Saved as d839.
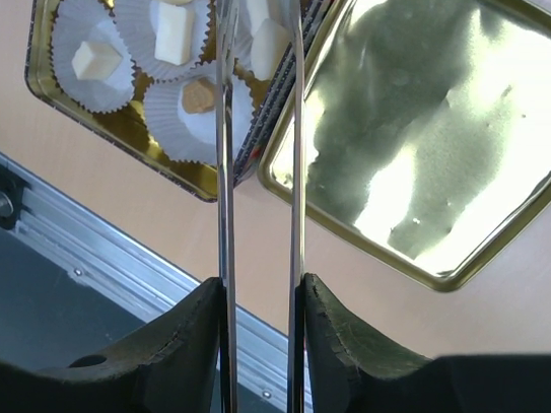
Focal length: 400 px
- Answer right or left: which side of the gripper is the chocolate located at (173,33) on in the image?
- left
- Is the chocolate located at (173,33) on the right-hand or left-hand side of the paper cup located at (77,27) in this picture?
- right
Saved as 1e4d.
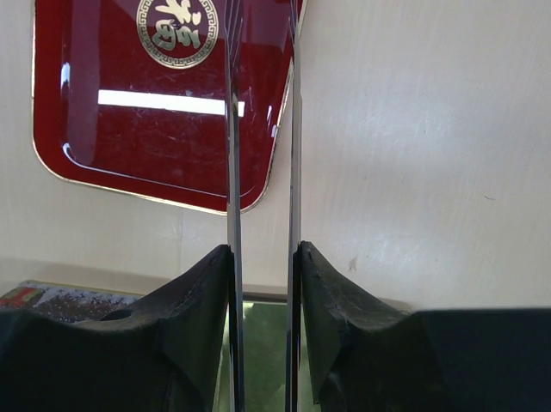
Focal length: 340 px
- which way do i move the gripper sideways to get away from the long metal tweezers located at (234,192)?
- right
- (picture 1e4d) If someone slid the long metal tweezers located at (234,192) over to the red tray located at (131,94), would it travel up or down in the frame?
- up
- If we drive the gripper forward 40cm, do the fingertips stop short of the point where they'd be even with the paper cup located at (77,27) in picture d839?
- no
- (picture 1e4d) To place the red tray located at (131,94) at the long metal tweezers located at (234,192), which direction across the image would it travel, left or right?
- right
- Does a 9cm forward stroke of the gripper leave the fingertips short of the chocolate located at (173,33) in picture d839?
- yes
